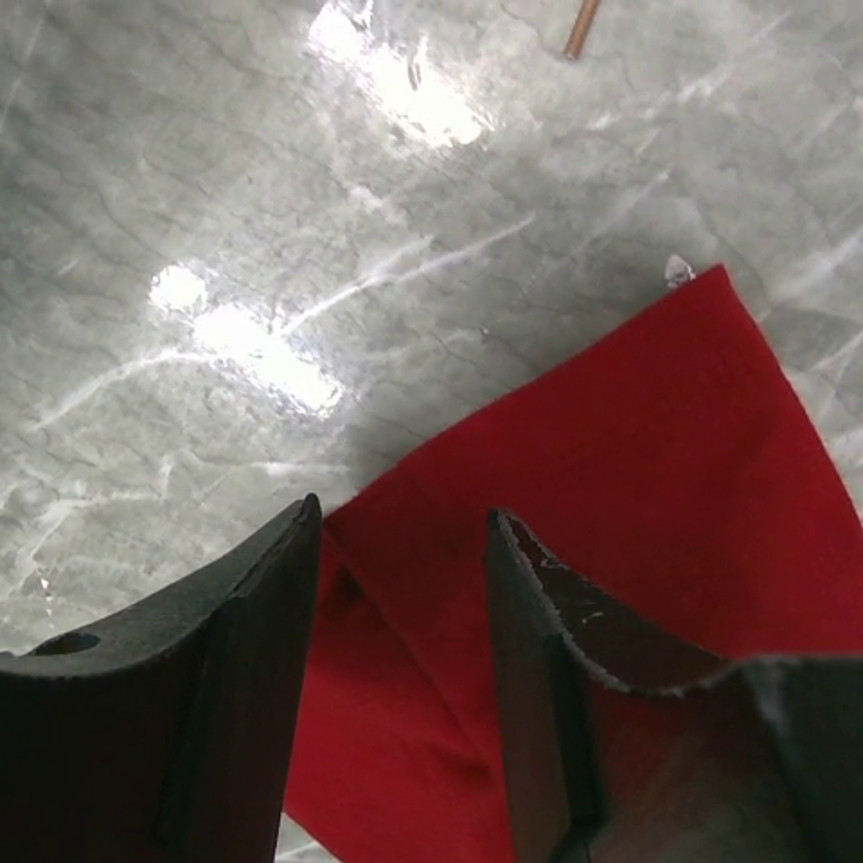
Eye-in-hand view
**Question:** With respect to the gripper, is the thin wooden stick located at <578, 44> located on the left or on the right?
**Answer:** Should be right.

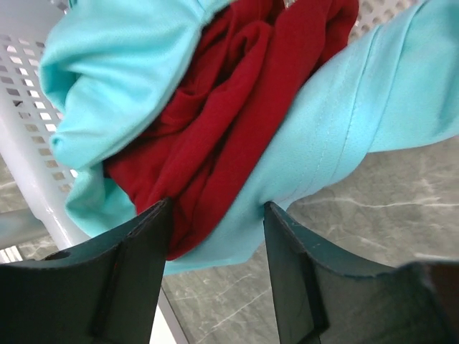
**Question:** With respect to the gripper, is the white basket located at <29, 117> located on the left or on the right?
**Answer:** Should be left.

